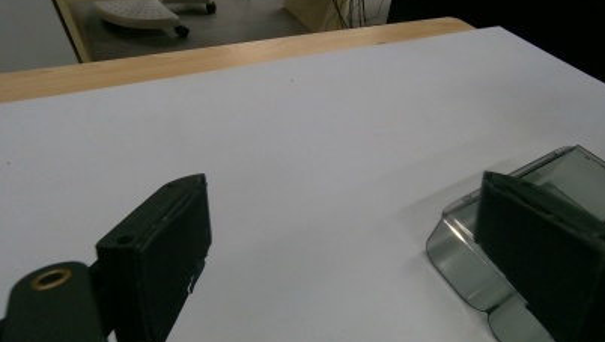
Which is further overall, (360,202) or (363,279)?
(360,202)

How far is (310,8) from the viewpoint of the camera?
1.817m

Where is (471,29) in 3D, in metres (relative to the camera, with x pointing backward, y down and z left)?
(-0.636, -0.280, -0.334)

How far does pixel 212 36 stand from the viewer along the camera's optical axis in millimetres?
1691

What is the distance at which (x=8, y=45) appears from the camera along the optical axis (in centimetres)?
106.6

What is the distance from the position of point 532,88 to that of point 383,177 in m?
0.322

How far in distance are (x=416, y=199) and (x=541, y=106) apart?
0.921 ft

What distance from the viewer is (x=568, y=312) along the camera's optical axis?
0.066 meters

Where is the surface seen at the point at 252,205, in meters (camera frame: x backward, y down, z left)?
(-0.267, 0.028, 0.041)

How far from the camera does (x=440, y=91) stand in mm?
424

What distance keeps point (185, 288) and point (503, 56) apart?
1.992 ft

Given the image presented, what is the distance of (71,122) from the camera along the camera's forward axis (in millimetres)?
310

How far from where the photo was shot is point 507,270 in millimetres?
83

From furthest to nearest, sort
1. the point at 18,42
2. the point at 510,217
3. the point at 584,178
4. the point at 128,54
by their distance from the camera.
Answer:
the point at 128,54
the point at 18,42
the point at 584,178
the point at 510,217

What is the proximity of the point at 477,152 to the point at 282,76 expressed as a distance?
9.52 inches

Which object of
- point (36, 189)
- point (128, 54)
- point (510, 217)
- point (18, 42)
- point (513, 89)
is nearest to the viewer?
point (510, 217)

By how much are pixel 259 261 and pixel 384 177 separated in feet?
0.467

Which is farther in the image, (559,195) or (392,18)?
(392,18)

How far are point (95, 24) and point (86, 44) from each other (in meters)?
0.335

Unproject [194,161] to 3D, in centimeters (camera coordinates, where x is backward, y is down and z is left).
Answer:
(-29.3, -0.8, 9.6)

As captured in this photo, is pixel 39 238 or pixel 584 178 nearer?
pixel 39 238

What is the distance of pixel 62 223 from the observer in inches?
9.40

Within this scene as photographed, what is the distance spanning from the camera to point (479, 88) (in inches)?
17.42
